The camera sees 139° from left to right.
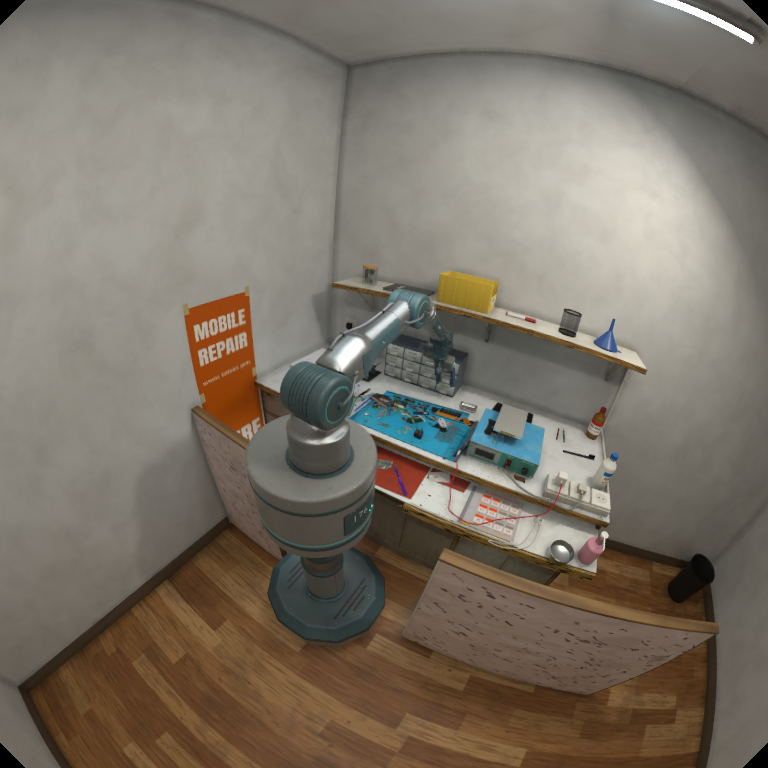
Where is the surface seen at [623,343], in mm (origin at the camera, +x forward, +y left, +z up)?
(1120, -1064, 180)

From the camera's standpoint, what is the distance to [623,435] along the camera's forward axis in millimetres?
1258

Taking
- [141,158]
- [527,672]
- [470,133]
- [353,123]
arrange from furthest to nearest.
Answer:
1. [353,123]
2. [470,133]
3. [527,672]
4. [141,158]

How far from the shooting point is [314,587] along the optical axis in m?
1.053

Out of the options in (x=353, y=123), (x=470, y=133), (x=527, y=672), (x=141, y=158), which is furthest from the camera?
(x=353, y=123)

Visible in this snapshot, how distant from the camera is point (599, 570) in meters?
1.369

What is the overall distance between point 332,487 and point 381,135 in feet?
5.221

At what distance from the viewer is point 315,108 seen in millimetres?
1115

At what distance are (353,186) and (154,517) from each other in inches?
74.98

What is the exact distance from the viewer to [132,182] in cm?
63.5

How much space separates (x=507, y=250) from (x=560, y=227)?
266 mm

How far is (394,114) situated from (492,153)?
54.2cm

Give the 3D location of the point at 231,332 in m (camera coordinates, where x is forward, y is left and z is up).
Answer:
(1.260, 0.665, 0.225)

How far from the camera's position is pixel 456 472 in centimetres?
105.6

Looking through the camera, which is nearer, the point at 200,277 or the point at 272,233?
the point at 200,277

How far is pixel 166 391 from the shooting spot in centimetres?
104.2

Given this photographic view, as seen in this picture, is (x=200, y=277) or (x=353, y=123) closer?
(x=200, y=277)

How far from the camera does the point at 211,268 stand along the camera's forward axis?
1.060 metres

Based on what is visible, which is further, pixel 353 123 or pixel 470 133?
pixel 353 123

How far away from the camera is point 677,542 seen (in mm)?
1217

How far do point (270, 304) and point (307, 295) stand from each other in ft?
0.878

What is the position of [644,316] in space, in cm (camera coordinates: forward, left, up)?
(102.3, -112.6, 29.2)

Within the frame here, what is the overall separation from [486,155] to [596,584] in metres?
2.317
